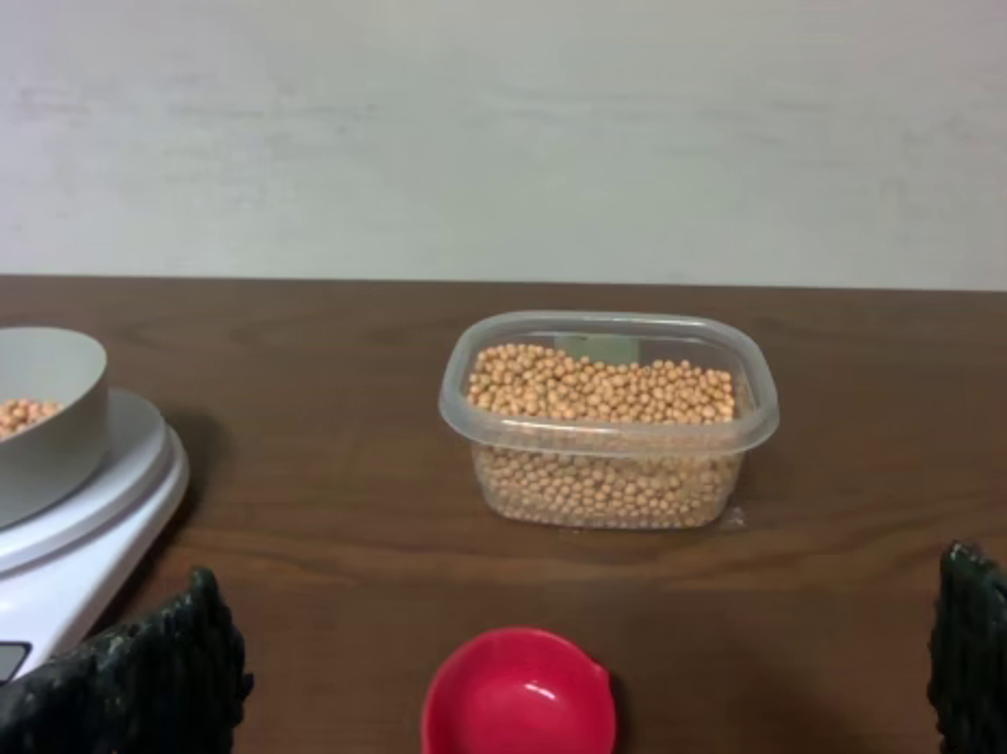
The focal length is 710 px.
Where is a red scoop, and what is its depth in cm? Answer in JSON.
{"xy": [518, 705], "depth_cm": 25.6}
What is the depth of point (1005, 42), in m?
0.534
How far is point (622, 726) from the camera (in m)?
0.265
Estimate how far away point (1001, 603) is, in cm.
7.9
